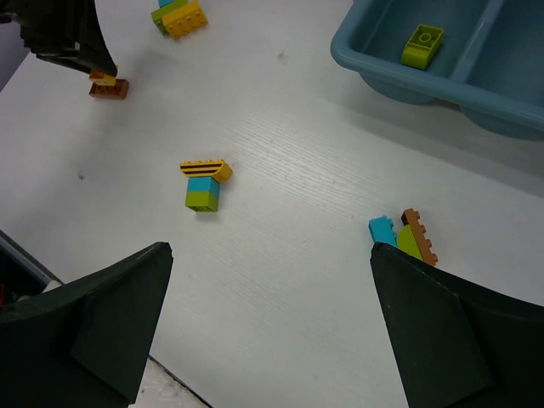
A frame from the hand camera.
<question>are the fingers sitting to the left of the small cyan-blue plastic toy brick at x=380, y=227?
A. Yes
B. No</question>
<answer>A</answer>
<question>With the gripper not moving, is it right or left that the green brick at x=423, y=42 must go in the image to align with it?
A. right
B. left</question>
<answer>B</answer>
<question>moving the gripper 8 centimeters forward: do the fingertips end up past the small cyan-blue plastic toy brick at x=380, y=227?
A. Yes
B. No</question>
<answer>B</answer>
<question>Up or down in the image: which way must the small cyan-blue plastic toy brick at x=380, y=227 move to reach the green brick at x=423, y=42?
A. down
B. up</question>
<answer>B</answer>
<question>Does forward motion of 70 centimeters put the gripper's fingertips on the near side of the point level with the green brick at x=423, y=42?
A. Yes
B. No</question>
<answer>B</answer>
